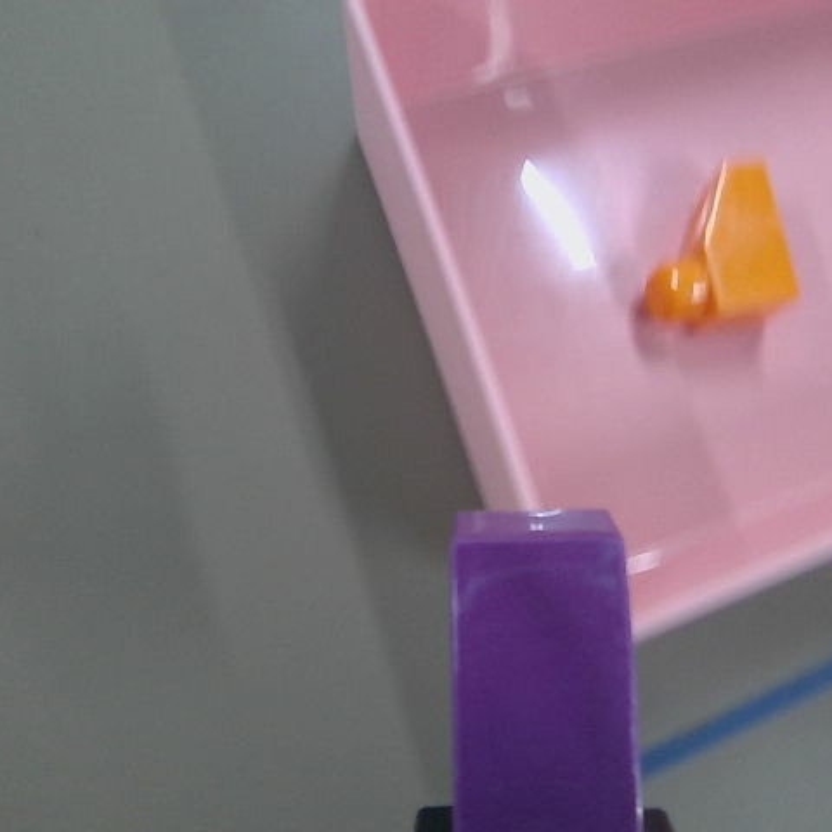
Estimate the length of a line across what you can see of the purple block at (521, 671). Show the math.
Real span ≈ 2.8 cm
Edge pixels: (455, 672), (633, 671)
Span in the image = √((633 - 455)² + (672 - 671)²) = 178 px
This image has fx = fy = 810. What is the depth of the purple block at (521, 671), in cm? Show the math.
Distance from the camera = focal length · real span / span in the image = 810 · 2.8 / 178 = 12.7 cm
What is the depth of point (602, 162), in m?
0.376
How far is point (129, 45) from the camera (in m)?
0.353
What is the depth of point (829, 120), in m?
0.403
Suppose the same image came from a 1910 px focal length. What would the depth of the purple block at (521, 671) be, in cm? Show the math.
Distance from the camera = focal length · real span / span in the image = 1910 · 2.8 / 178 = 30.0 cm
